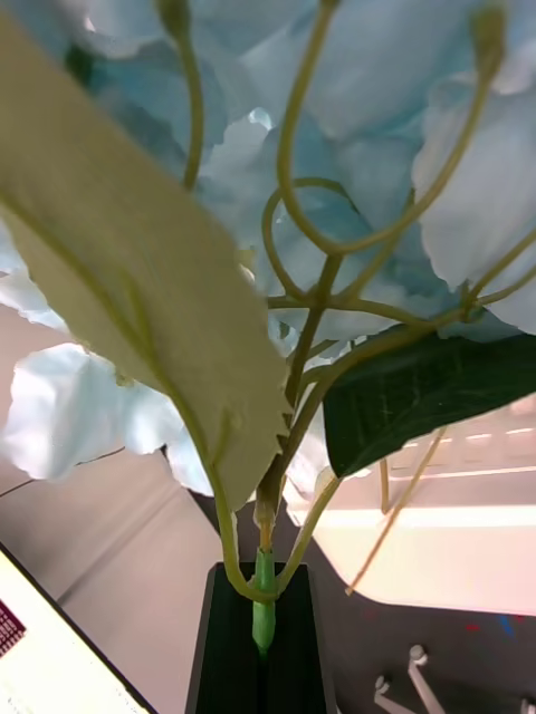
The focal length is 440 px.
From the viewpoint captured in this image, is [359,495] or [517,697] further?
[517,697]

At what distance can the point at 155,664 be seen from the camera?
5.425 feet

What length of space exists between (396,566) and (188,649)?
1669mm

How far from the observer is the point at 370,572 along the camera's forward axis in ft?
1.669

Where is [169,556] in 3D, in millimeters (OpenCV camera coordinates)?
(-399, 826, 1807)

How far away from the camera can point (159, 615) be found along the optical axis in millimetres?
1709

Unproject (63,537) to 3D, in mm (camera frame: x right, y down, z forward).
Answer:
(-711, 633, 1526)

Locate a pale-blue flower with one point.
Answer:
(370, 122)

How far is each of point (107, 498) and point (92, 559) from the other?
0.219 metres

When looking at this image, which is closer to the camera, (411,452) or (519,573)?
(411,452)

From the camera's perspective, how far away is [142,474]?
181.2cm

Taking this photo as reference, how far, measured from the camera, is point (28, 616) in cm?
115.7

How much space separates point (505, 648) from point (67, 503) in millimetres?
1607

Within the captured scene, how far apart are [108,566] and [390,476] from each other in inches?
64.02

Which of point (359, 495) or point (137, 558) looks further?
point (137, 558)

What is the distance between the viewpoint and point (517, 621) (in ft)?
4.605

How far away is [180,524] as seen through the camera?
1880mm

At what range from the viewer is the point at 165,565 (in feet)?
5.850
